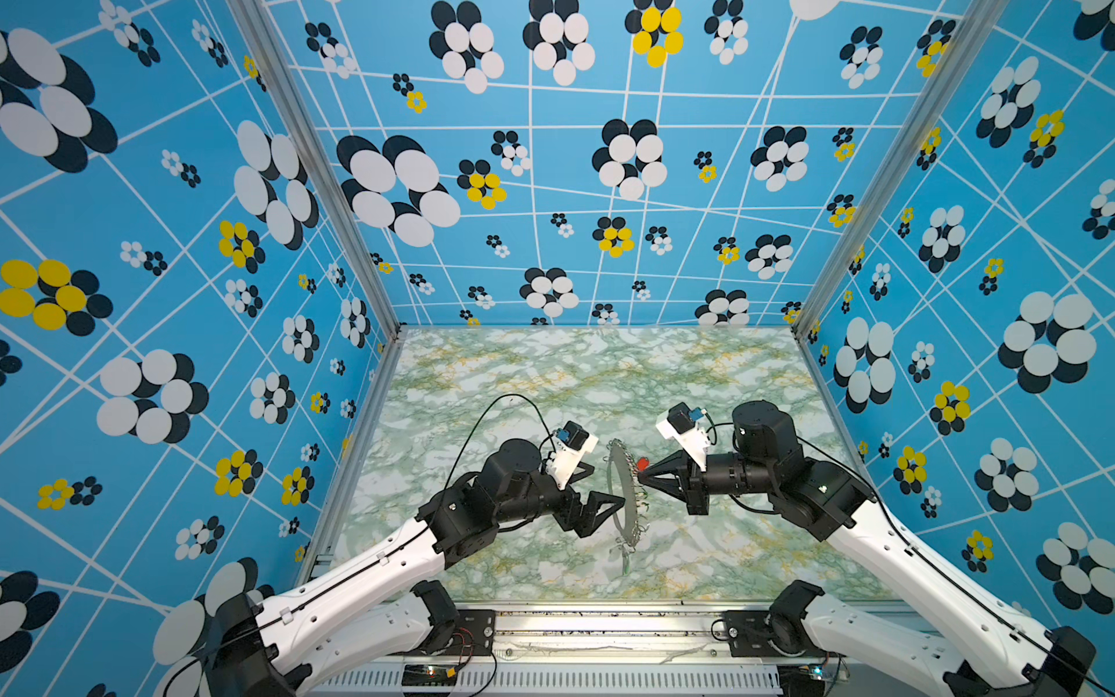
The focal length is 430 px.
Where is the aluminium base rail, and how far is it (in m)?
(560, 651), 0.734 m
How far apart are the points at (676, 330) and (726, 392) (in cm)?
23.9
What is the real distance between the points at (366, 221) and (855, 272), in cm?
117.4
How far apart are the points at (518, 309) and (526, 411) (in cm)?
32.6
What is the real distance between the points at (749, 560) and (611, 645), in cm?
30.9
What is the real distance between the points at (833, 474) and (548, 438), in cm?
36.1
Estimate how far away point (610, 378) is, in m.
1.110
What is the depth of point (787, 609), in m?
0.652
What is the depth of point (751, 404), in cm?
56.8
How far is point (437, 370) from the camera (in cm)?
113.2
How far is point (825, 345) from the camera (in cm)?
115.5
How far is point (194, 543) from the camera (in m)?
0.630
